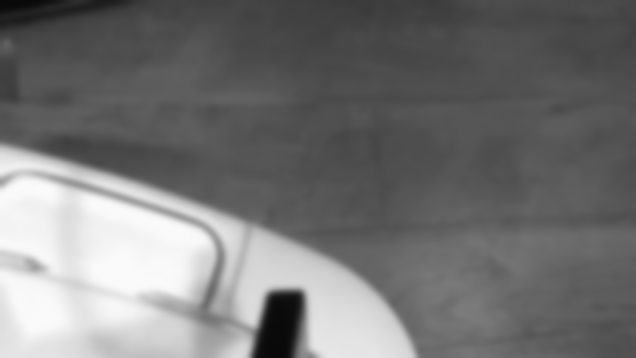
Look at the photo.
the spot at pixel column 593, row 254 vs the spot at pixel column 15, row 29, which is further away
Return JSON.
{"result": "spot at pixel column 593, row 254"}

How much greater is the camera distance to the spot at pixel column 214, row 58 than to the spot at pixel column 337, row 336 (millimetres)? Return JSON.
{"result_mm": 605}

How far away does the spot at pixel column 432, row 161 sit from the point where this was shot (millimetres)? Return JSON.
{"result_mm": 990}

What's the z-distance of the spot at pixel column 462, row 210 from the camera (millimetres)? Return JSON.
{"result_mm": 992}

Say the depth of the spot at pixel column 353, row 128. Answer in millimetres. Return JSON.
{"result_mm": 967}

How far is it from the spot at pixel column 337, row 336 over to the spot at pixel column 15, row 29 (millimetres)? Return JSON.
{"result_mm": 670}

